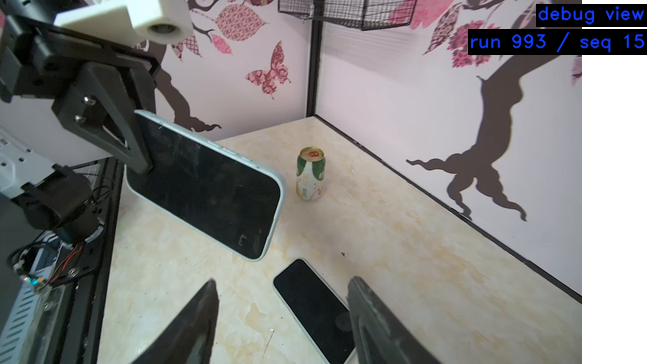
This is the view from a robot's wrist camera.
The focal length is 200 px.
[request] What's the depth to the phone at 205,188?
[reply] 16.6 centimetres
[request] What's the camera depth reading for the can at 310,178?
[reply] 45.7 centimetres
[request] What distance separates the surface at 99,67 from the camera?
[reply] 15.4 centimetres
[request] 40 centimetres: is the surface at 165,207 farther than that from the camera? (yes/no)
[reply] no
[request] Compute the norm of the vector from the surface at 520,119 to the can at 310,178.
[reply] 40.6 centimetres
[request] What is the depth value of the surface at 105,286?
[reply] 36.7 centimetres
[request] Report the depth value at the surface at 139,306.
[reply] 33.9 centimetres
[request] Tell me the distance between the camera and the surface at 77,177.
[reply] 38.2 centimetres
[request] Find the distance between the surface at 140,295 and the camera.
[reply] 35.2 centimetres
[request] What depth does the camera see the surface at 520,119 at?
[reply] 38.3 centimetres
